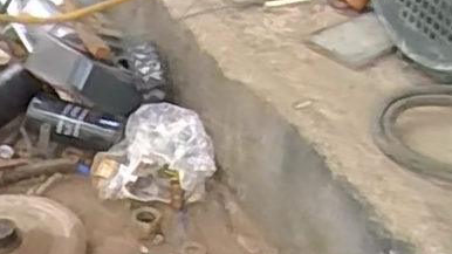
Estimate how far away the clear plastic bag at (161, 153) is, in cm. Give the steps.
Endpoints: (91, 168), (216, 168)
True size: about 12.9 cm
Size in the image = 216 - 91 = 125 px
Focal length: about 740 px
Distance = focal length * true size / size in the image = 740 * 12.9 / 125 = 76.4 cm
